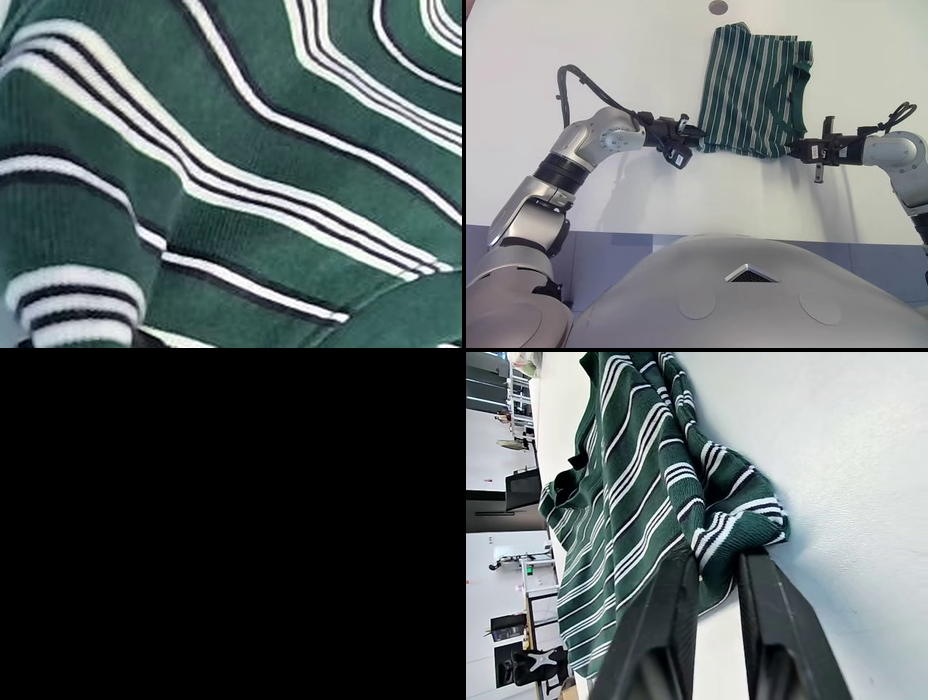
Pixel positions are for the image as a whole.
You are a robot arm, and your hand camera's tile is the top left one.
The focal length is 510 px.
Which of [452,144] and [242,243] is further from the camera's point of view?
[452,144]

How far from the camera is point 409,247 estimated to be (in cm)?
15.1

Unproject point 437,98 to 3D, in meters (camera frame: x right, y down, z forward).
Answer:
(0.056, -0.020, 0.170)

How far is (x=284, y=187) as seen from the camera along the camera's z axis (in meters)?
0.130

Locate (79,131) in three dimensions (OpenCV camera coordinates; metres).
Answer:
(-0.024, -0.007, 0.083)

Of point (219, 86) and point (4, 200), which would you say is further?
point (219, 86)

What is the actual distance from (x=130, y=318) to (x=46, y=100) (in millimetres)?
38

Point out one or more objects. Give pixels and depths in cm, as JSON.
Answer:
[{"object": "cloth", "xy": [300, 91], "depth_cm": 13.8}]

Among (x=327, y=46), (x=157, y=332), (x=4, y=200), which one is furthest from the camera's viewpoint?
(x=327, y=46)

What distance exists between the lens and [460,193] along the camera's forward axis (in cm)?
16.6

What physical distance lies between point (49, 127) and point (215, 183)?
0.047 meters

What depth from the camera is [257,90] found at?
12.8 cm

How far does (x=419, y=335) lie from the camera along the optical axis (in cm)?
14.3

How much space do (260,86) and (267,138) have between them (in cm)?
1.2

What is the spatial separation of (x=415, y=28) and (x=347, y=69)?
0.109 ft

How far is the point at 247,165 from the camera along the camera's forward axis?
125 mm

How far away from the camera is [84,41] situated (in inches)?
3.55

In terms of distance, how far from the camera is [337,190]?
13.9 centimetres
